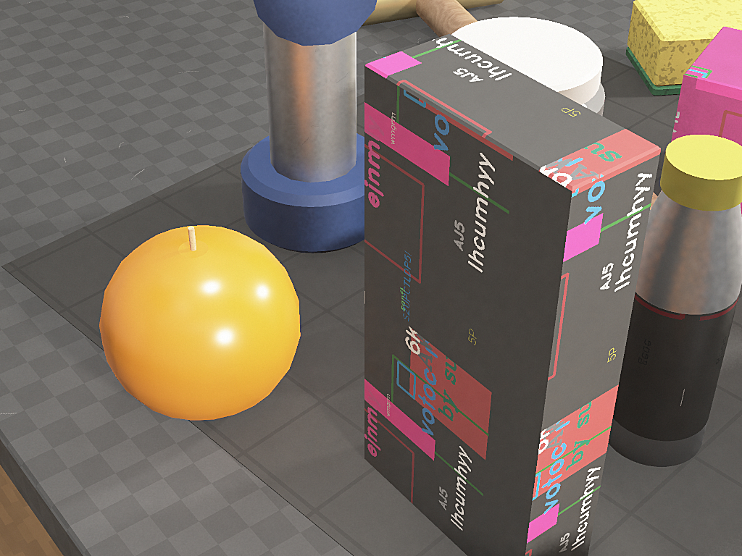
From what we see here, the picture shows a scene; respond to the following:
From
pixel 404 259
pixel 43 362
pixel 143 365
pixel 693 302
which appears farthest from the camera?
pixel 43 362

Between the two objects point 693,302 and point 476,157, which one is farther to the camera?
point 693,302

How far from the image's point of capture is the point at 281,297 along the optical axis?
475mm

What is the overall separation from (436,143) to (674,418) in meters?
0.174

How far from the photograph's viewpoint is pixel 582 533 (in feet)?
1.414

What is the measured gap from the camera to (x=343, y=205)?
578 mm

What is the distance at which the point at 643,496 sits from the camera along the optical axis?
18.47 inches

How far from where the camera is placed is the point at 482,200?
351mm

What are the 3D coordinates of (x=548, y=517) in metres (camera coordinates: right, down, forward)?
(0.061, 0.082, 0.407)

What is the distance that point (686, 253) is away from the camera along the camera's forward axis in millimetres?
421

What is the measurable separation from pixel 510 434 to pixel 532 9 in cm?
50.3

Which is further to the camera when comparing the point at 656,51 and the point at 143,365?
the point at 656,51

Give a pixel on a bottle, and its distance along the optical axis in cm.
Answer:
(682,304), 43.0 cm

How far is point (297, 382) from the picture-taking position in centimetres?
52.1

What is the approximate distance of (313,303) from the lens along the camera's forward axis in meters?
0.564

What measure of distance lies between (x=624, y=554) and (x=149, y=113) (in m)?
0.403

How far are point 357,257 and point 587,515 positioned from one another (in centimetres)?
21.1

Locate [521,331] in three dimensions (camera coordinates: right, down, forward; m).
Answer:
(0.046, 0.016, 0.361)
